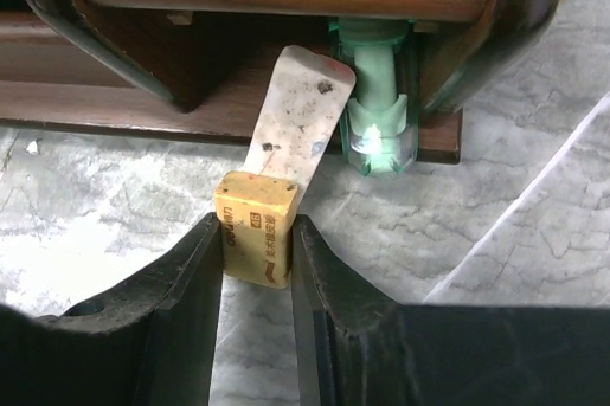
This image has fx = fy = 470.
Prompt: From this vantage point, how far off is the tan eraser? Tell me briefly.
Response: 128 millimetres.

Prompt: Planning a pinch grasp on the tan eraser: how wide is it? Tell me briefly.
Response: roughly 20 millimetres

